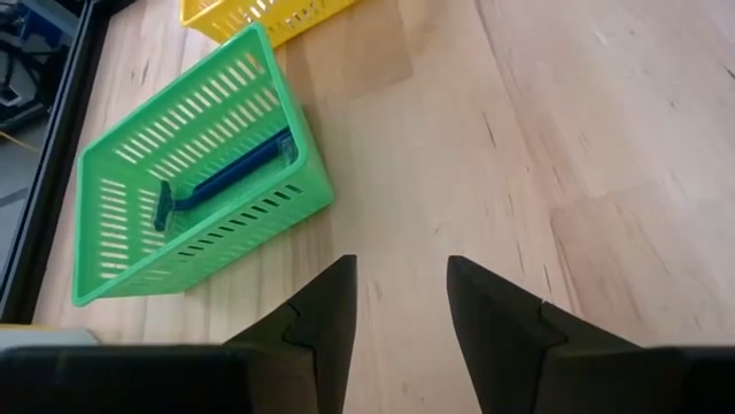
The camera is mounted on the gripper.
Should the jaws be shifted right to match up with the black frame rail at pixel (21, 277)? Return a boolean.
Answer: false
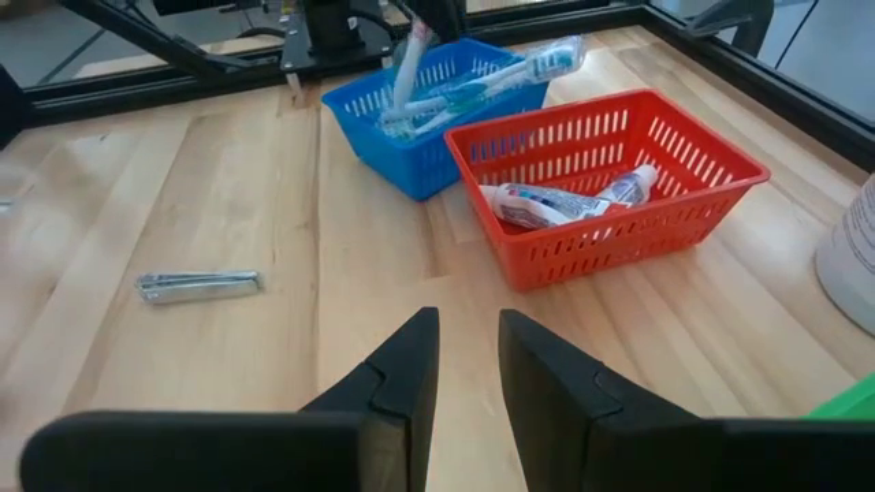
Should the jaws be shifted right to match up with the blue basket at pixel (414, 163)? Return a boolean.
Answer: false
